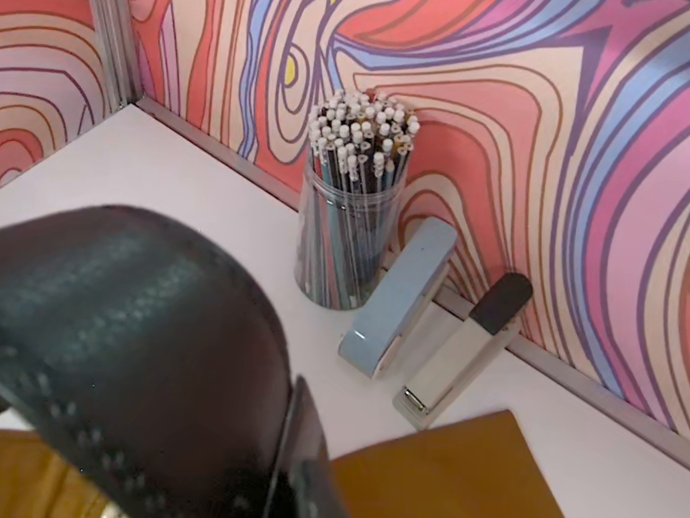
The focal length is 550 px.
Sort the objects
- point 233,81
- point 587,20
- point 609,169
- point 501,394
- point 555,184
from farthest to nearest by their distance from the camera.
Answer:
point 233,81 → point 501,394 → point 555,184 → point 609,169 → point 587,20

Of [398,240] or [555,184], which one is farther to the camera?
[398,240]

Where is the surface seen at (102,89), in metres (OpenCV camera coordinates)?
(-0.329, -0.212, 0.674)

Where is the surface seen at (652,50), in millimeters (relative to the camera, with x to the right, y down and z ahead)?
(198, -130, 385)

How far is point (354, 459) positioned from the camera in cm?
47.2

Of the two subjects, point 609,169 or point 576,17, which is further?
point 609,169

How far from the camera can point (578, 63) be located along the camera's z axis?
412 millimetres

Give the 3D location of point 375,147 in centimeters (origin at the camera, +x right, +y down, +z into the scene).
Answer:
(2.0, -8.1, 42.2)

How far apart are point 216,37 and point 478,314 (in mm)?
378

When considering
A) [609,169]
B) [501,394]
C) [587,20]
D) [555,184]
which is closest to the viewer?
[587,20]

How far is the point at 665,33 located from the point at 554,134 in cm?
9.8

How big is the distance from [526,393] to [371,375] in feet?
0.457

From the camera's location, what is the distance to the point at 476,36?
433 millimetres

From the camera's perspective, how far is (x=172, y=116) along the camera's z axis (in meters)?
0.688

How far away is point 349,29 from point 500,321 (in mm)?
272

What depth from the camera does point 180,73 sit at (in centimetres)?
64.3

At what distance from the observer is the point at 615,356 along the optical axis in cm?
54.1

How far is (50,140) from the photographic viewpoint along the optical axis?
64.7 cm

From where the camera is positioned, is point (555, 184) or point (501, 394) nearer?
point (555, 184)

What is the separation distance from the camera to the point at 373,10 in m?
0.464

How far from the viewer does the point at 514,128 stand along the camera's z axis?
1.527ft

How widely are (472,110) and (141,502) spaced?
45.2 cm

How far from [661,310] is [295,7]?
1.280 ft
